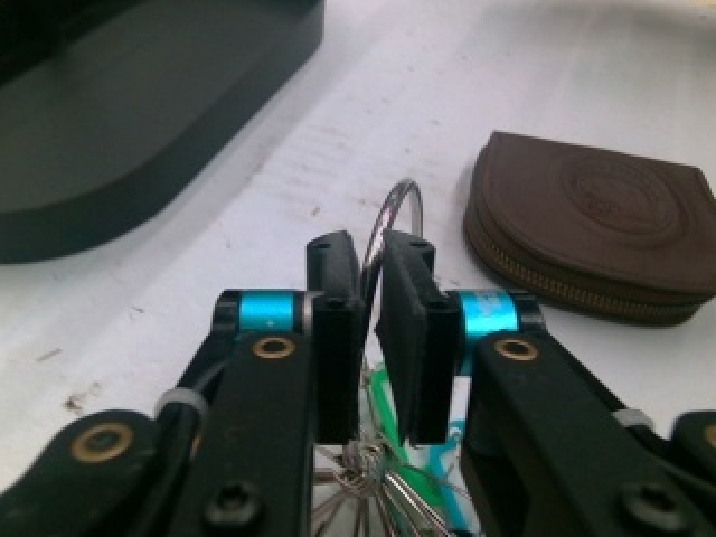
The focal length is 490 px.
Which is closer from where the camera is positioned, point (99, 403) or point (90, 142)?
point (99, 403)

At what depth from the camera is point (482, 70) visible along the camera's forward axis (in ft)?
1.052

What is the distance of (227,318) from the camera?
0.276ft

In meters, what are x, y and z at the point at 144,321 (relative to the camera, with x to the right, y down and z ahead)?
(-0.083, 0.020, 0.182)

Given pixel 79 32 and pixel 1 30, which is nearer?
pixel 1 30

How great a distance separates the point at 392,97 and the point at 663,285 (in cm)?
17.5

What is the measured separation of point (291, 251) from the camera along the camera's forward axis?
211 millimetres

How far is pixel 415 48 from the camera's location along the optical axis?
1.082ft

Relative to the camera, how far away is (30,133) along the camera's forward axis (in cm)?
23.5

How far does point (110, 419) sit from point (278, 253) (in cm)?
15.5

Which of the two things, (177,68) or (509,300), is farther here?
(177,68)

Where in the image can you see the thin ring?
(392, 229)

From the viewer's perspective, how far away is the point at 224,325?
83mm

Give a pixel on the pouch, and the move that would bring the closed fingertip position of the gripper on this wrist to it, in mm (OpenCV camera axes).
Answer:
[605,229], offset (98, -23, 88)

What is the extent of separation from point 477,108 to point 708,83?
17.7cm

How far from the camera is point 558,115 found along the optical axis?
30.0 cm

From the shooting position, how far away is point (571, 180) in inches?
8.66

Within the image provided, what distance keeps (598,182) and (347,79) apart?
0.514 feet

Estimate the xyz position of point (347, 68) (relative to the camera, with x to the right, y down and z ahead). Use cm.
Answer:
(-0.7, -12.6, 30.5)
